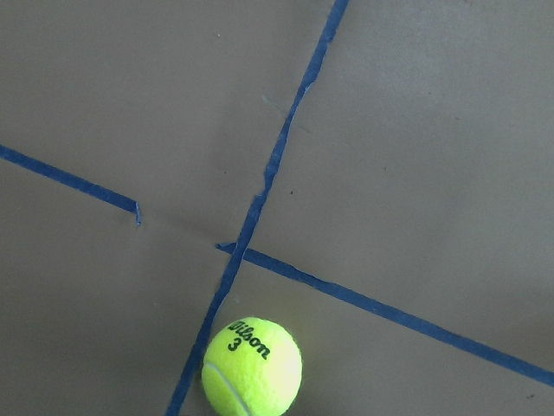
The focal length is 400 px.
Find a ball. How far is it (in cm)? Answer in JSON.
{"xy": [253, 359], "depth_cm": 25.1}
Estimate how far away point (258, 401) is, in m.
0.246
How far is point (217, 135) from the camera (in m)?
0.319
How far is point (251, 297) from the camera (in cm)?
31.4
